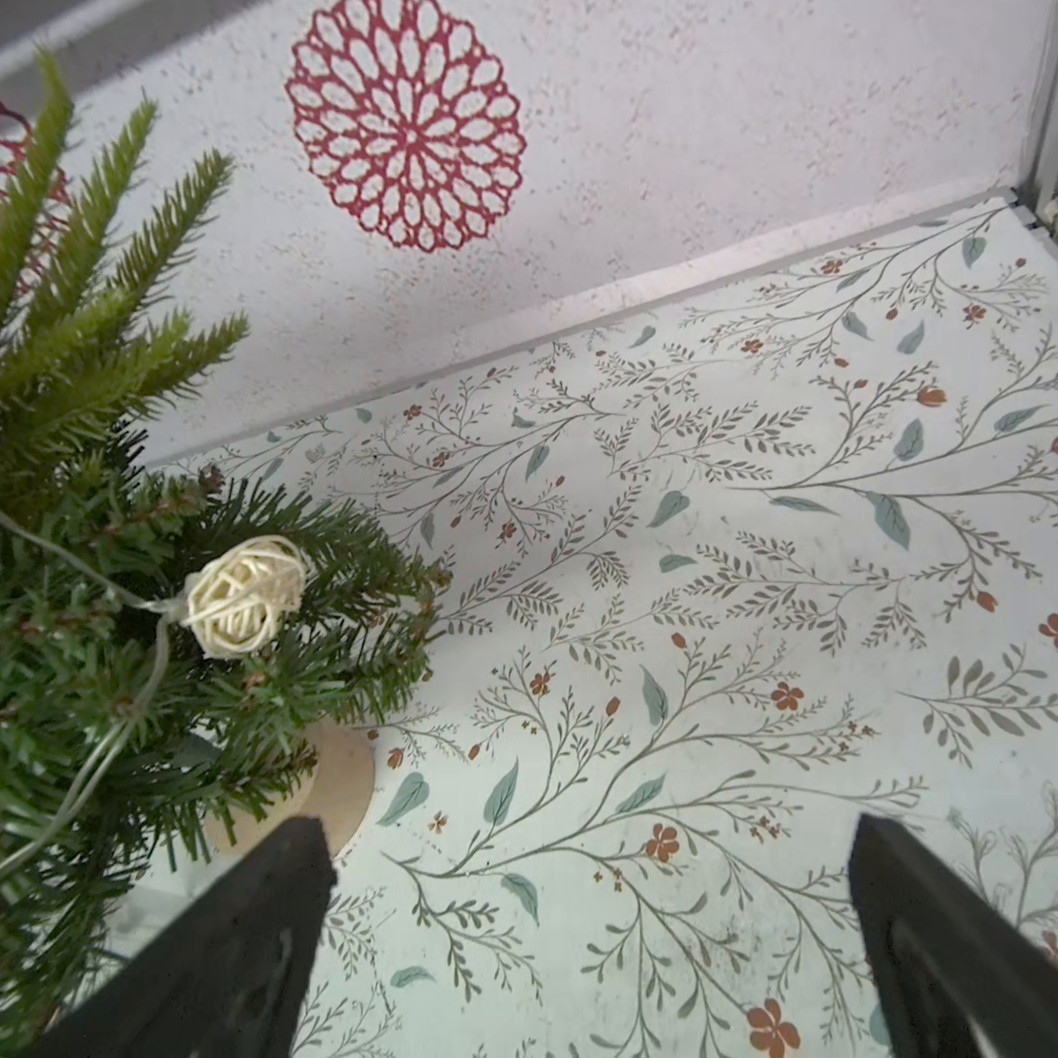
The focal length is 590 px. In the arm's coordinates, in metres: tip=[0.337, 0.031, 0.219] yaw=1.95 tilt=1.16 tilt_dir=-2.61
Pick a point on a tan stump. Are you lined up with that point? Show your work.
Tan stump: at (336, 791)
Spot straight below the gripper: (760, 959)
Offset right in the picture ≈ -0.212 m
Offset up in the picture ≈ 0.071 m
Picture right, in the arm's axes = (cos(yaw), sin(yaw)) = (cos(1.95), sin(1.95)) = (-0.370, 0.929)
Picture up, in the arm's axes = (-sin(yaw), cos(yaw)) = (-0.929, -0.370)
Move = offset right × picture right + offset up × picture up = -0.212 × (-0.370, 0.929) + 0.071 × (-0.929, -0.370) = (0.012, -0.223) m
New position = tip + move = (0.337, 0.031) + (0.012, -0.223) = (0.349, -0.192) m
Length of the move = √(0.012² + (-0.223)²) = 0.223 m
Lined up (within 0.02 m)? 0.223 ≥ 0.02, so no
